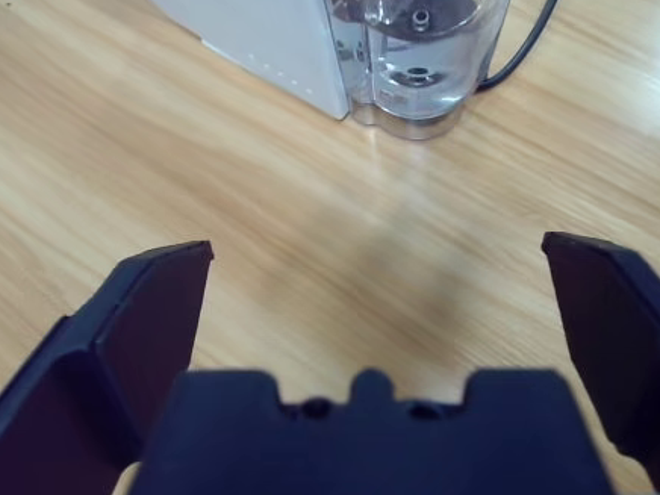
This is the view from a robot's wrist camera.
[request] Can you tell if the spot at x=245, y=350 is closer to the camera than the spot at x=68, y=149?
[a] No [b] Yes
[reply] b
[request] Can you tell if the spot at x=85, y=203 is closer to the camera than the spot at x=41, y=485?
[a] No [b] Yes
[reply] a
[request] Can you tell if the spot at x=539, y=339 is closer to the camera than the spot at x=123, y=159?
[a] Yes [b] No
[reply] a
[request] Looking at this photo, what's the depth of the spot at x=348, y=121?
[a] 23 inches [b] 12 inches [c] 6 inches
[reply] b
[request] Distance between the spot at x=41, y=485 and the spot at x=68, y=149 please
[a] 22 inches [b] 12 inches [c] 7 inches
[reply] b
[request] Give an estimate of the distance between the spot at x=85, y=203 and the spot at x=348, y=121.
[a] 15 inches [b] 7 inches [c] 30 inches [d] 4 inches
[reply] b
[request] What is the distance between the spot at x=539, y=339 and the spot at x=245, y=350, measured point to point?
[a] 3 inches [b] 32 inches [c] 15 inches [d] 7 inches
[reply] d
